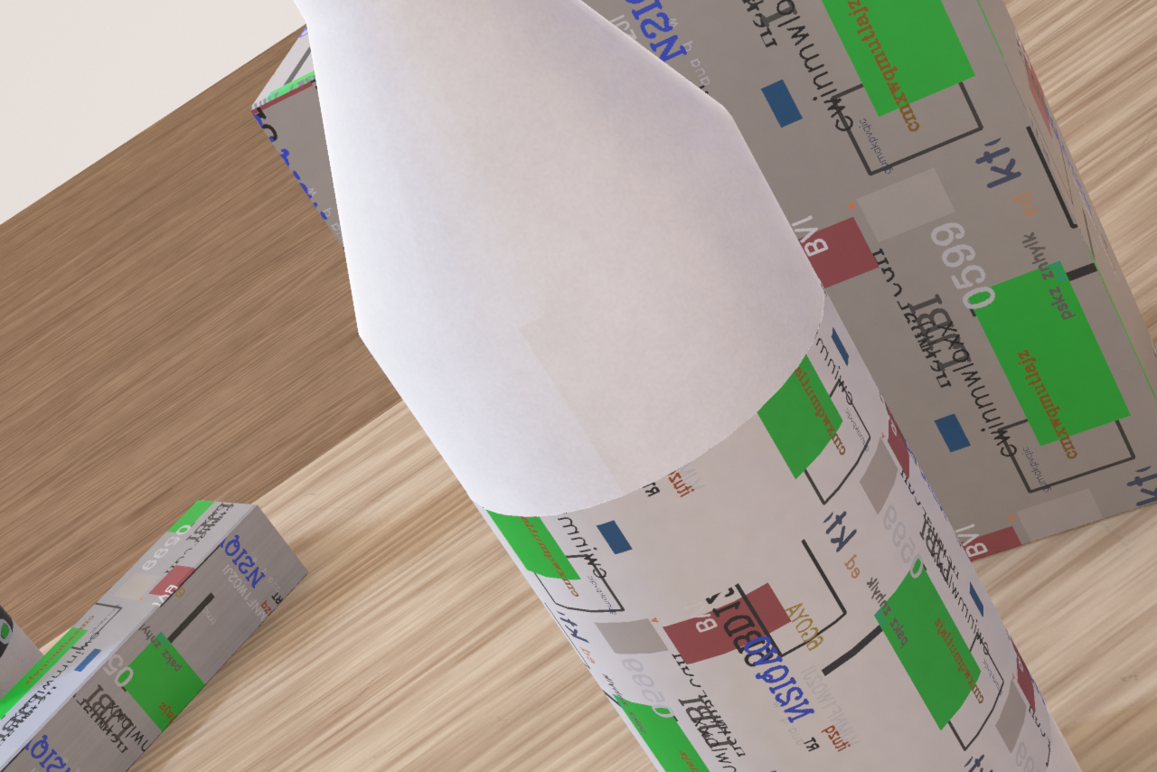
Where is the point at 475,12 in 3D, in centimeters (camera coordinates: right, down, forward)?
(-1.6, -5.9, 27.7)

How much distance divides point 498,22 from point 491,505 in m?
0.086

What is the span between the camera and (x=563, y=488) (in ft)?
0.973

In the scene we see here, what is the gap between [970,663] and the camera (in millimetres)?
333

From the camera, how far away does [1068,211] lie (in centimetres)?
41.8

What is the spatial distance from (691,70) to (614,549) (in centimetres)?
15.1

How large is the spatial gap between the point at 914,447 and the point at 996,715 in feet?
0.432

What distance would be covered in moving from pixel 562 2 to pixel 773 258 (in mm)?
55

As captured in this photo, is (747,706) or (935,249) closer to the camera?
(747,706)

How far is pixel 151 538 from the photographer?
2424mm

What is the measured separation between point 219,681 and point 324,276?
2336 mm

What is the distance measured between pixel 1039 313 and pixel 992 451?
43 mm

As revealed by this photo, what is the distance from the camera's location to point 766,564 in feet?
0.996

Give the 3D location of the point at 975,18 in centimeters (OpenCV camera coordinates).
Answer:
(8.9, -8.2, 39.5)

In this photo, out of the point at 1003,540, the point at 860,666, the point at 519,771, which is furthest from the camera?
the point at 519,771

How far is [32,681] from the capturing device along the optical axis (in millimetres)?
631

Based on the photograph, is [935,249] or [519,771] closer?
[935,249]

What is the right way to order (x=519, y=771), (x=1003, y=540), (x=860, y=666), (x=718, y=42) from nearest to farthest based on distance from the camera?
(x=860, y=666) < (x=718, y=42) < (x=1003, y=540) < (x=519, y=771)

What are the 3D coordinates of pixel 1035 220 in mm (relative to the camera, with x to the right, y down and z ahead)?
(109, -40, 421)

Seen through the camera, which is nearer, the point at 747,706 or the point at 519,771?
the point at 747,706

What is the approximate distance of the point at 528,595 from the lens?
1.905ft

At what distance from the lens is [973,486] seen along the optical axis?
46.5 centimetres

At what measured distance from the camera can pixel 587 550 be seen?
0.304 metres
